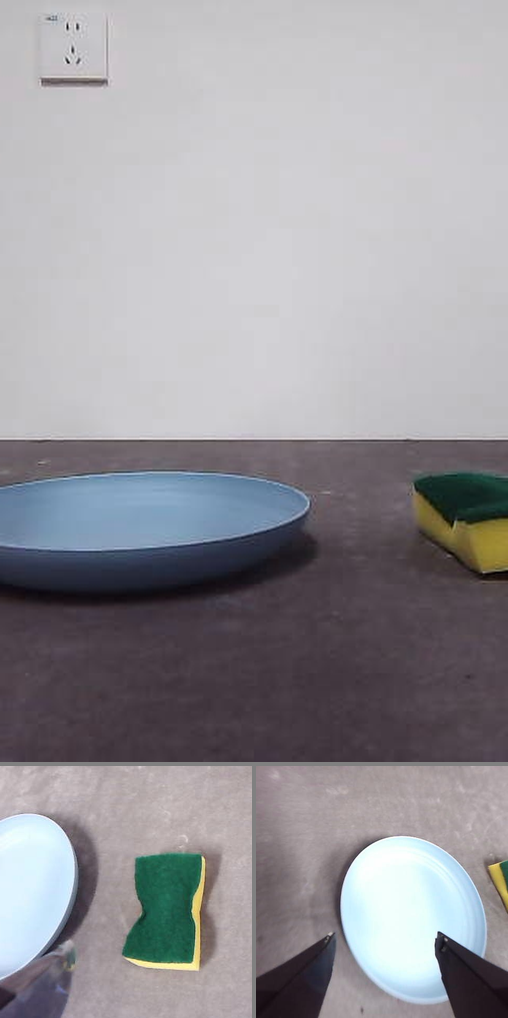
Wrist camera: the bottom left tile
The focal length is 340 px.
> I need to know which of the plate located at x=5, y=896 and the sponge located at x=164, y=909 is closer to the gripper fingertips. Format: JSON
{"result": "sponge"}
